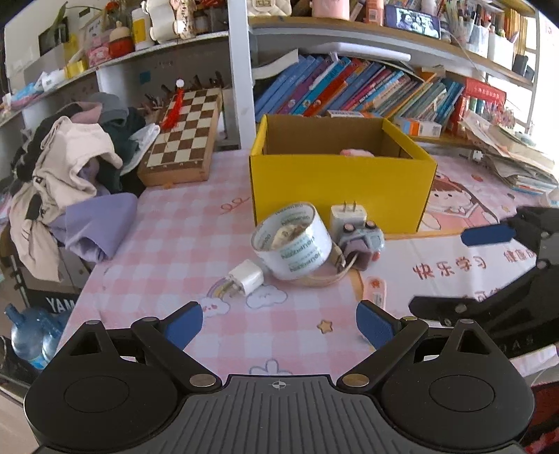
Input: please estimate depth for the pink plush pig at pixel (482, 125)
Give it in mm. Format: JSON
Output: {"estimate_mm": null}
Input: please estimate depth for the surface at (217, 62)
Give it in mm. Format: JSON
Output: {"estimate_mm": 703}
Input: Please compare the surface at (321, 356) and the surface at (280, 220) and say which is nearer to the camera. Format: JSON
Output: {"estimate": "surface at (321, 356)"}
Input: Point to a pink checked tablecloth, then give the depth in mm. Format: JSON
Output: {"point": [182, 244], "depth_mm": 359}
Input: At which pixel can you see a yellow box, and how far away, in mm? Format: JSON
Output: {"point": [341, 194], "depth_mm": 320}
